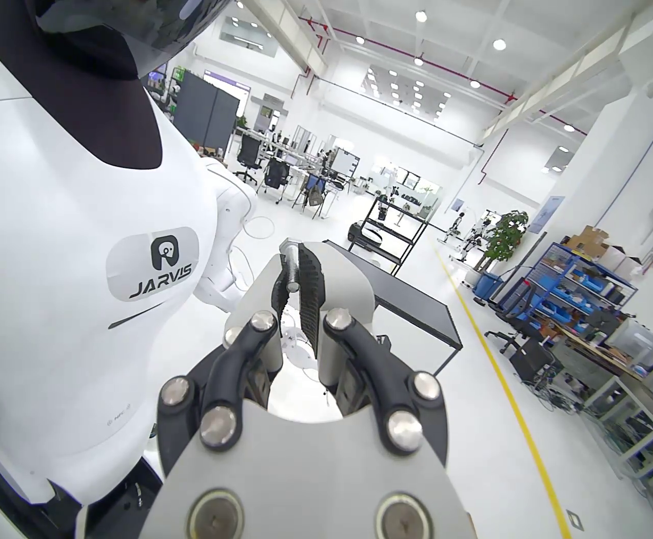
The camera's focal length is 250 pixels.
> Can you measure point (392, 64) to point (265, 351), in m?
8.24
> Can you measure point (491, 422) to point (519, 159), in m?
6.92
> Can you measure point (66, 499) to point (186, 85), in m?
5.86
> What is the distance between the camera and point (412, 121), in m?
6.48
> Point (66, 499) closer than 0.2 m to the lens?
no
